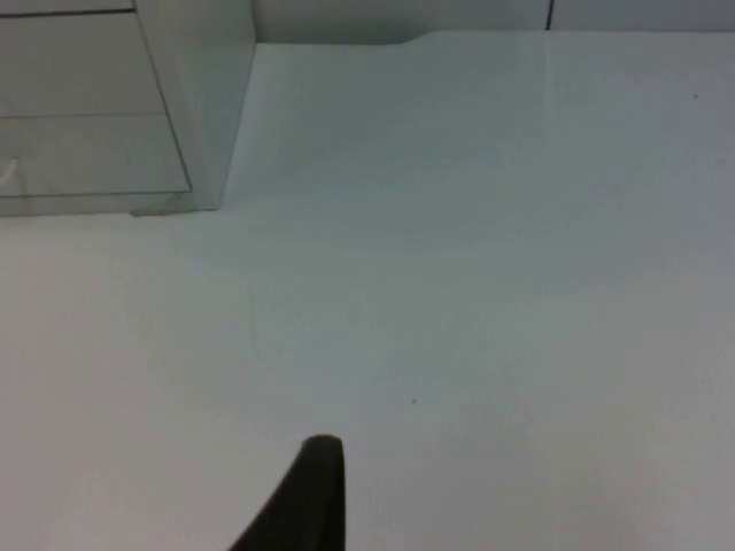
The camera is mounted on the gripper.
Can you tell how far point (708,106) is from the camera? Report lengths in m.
About 0.629m.
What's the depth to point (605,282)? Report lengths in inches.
19.8in, roughly.
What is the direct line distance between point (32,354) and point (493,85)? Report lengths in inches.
It's about 18.1in.
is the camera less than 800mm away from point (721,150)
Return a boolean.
true
